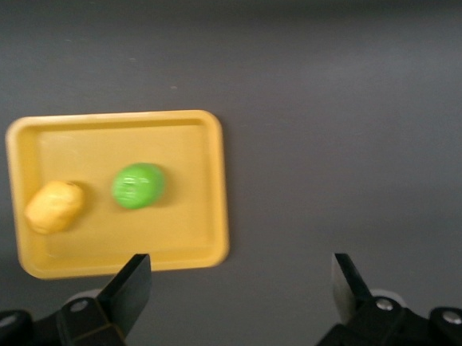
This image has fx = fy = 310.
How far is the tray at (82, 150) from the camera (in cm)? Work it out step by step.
Actual size ≈ 34.1 cm
Edges: (12, 199), (224, 186)
Apparent size = √((224 − 12)² + (199 − 186)²) = 212 px
Depth = focal length × actual size / apparent size = 310 × 34.1 / 212 = 49.9 cm
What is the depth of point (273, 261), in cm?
56.3
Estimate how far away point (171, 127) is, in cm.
52.9
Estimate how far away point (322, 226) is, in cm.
56.5
